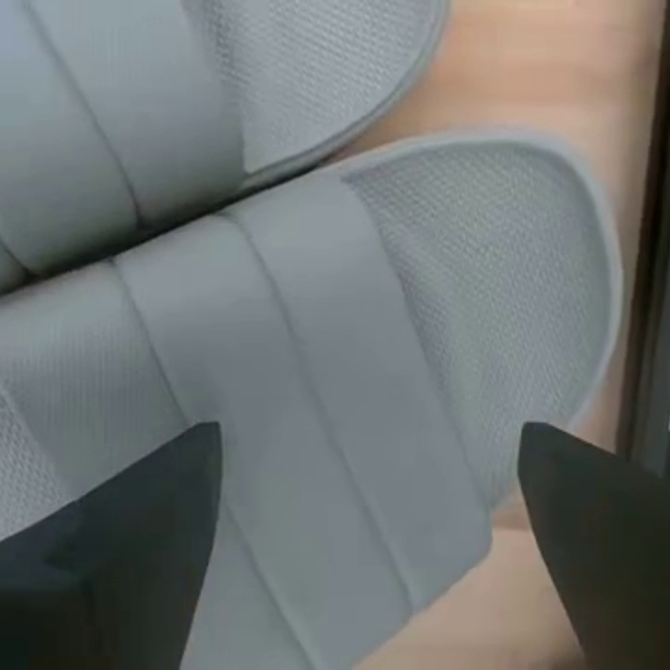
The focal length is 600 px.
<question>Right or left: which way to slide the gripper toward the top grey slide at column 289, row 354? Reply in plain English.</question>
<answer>Left, I think.</answer>
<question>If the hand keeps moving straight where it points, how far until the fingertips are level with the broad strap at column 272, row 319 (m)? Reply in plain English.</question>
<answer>Looks like 0.019 m.</answer>
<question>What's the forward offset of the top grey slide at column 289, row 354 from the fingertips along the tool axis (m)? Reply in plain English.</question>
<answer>Looks like 0.019 m.</answer>
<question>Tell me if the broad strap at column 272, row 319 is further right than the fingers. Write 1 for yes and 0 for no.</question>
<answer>0</answer>
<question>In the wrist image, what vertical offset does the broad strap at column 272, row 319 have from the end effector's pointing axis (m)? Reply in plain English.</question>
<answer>0.017 m up.</answer>
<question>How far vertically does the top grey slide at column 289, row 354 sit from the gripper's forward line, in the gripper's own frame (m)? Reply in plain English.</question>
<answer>Move 0.010 m up.</answer>
